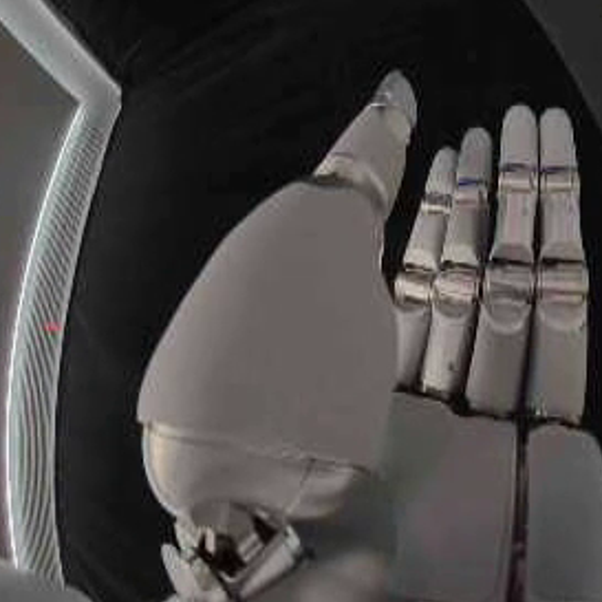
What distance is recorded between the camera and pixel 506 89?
56.0 centimetres

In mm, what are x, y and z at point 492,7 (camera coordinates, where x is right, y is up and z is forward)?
(549, 677, 575)

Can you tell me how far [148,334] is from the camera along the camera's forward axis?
992mm

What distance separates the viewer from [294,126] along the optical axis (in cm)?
82.1

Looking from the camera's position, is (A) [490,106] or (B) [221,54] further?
(B) [221,54]

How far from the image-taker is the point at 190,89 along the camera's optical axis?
1.070m

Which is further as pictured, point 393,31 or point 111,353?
point 111,353

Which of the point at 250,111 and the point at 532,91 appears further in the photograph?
the point at 250,111

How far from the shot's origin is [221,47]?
3.363 feet

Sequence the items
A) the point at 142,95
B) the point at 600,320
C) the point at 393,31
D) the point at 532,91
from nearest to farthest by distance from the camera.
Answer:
the point at 600,320 < the point at 532,91 < the point at 393,31 < the point at 142,95

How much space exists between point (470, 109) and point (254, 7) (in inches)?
36.72

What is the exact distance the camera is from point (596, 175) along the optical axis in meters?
0.445

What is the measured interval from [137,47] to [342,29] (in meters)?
1.186

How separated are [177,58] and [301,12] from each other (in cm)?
65.0

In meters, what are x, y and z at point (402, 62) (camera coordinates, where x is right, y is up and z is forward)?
(0.271, 0.527, 0.689)

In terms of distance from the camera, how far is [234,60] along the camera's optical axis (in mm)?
978

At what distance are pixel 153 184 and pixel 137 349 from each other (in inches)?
19.55

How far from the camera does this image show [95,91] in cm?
122.5

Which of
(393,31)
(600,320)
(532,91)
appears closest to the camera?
(600,320)

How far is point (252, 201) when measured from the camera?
2.747 ft

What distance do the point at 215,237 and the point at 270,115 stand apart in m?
0.345

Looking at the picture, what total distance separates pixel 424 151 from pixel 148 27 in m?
1.457

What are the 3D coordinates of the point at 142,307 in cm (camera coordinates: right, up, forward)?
(-56.4, -3.9, 102.2)
